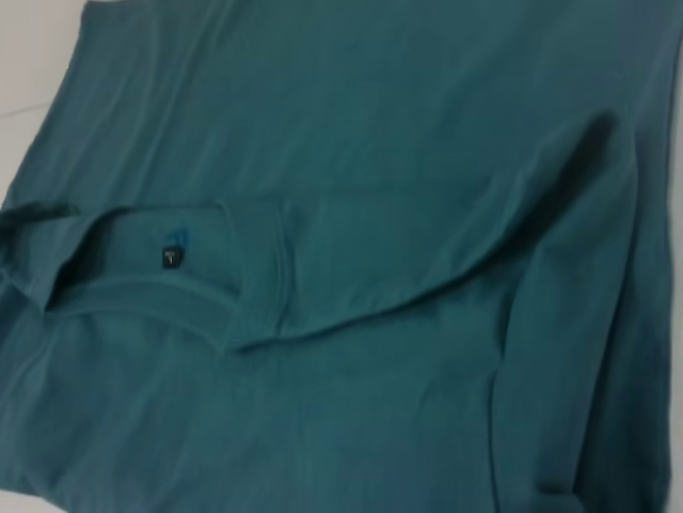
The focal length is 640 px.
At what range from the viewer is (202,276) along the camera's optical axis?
36.9cm

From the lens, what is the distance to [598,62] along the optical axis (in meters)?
0.30

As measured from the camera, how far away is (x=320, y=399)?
29.1 cm

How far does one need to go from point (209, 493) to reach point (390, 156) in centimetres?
19.0

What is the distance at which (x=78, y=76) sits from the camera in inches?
23.06

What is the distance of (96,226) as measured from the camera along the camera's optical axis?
1.450 ft

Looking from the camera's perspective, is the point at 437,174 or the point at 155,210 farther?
the point at 155,210

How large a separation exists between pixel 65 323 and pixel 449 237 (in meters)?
0.27

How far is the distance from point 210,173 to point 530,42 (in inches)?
8.06

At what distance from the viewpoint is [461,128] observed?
0.33 meters

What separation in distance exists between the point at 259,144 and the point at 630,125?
21.9cm

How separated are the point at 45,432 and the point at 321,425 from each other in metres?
0.20

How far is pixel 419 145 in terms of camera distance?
0.34 meters

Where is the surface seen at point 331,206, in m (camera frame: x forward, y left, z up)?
(0.342, 0.009, 0.028)

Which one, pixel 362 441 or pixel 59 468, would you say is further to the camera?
pixel 59 468

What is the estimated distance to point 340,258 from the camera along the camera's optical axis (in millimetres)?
323

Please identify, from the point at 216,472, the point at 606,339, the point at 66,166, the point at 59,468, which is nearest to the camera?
the point at 606,339

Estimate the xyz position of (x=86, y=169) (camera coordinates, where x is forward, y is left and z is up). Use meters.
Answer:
(0.505, 0.202, 0.070)

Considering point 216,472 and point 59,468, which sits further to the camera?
point 59,468

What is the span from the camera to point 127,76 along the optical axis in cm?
53.7

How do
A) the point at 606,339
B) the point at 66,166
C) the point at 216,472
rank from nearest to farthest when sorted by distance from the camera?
1. the point at 606,339
2. the point at 216,472
3. the point at 66,166

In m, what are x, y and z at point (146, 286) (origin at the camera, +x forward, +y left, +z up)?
(0.386, 0.119, -0.016)

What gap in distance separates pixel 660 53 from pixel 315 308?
0.19 metres
